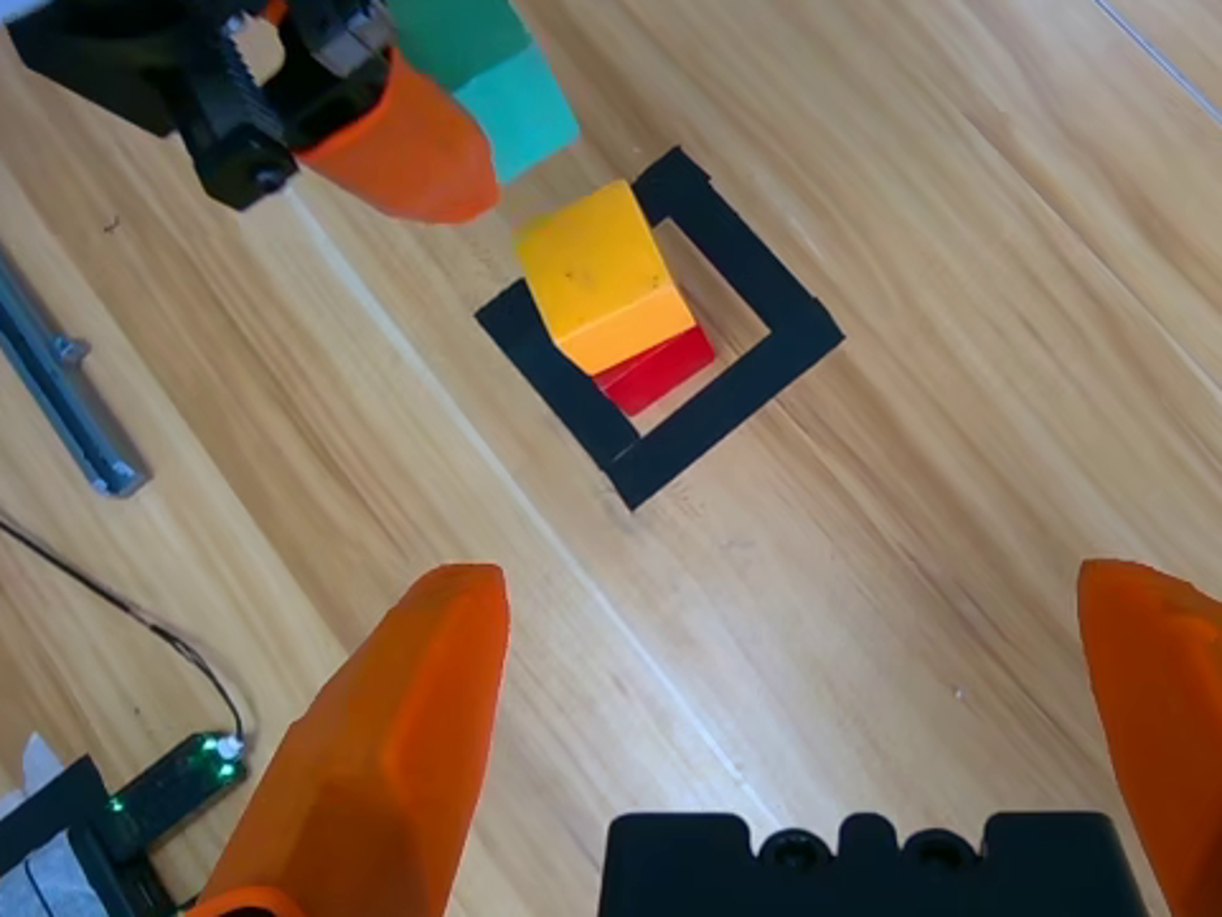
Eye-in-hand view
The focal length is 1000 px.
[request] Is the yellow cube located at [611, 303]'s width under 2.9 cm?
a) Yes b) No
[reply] b
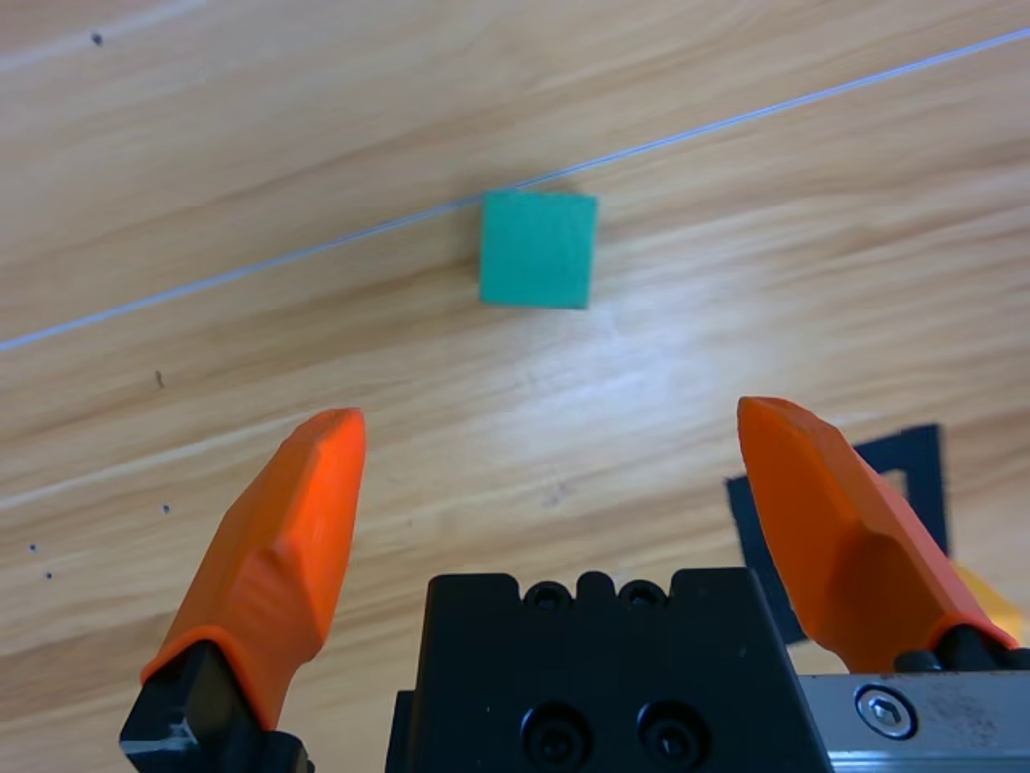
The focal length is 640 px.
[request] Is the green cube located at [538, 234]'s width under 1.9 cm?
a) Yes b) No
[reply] b
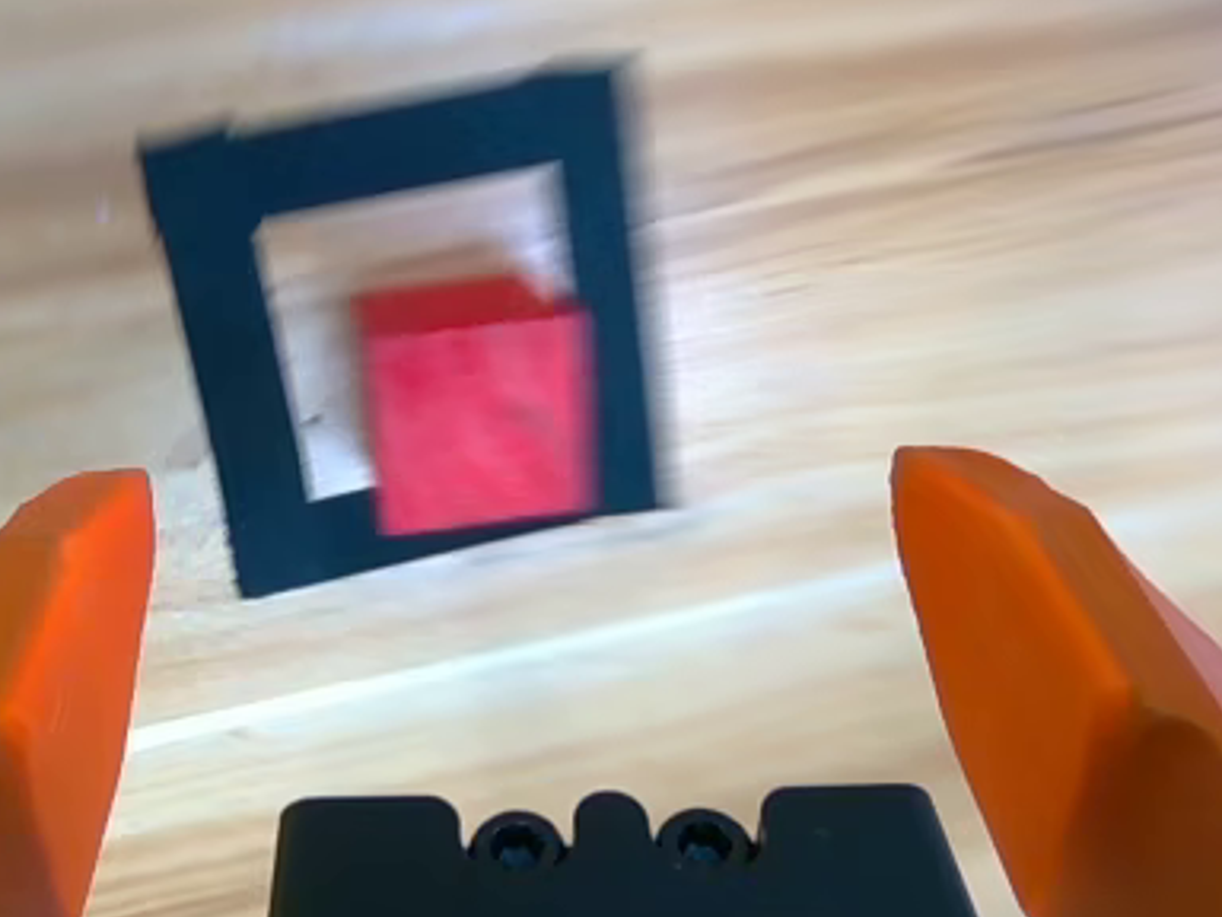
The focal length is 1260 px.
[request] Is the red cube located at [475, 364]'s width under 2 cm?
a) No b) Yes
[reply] a
